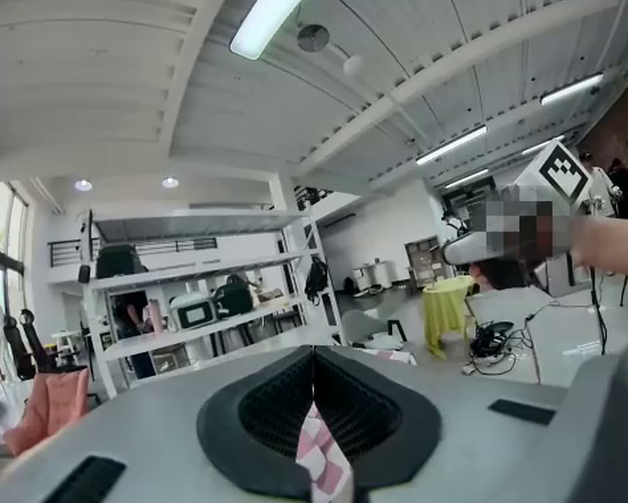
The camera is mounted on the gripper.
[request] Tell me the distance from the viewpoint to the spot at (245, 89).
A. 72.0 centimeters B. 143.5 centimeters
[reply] B. 143.5 centimeters
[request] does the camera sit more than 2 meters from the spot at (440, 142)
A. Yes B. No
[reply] A. Yes
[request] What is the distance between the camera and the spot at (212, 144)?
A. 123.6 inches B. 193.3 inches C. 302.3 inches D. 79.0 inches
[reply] D. 79.0 inches
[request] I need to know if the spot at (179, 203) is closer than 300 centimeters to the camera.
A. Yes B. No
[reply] B. No
